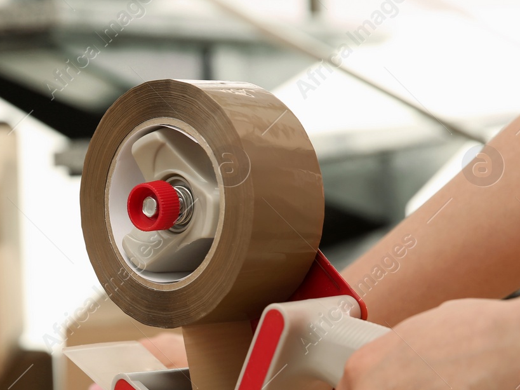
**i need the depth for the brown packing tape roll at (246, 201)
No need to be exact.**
538 millimeters

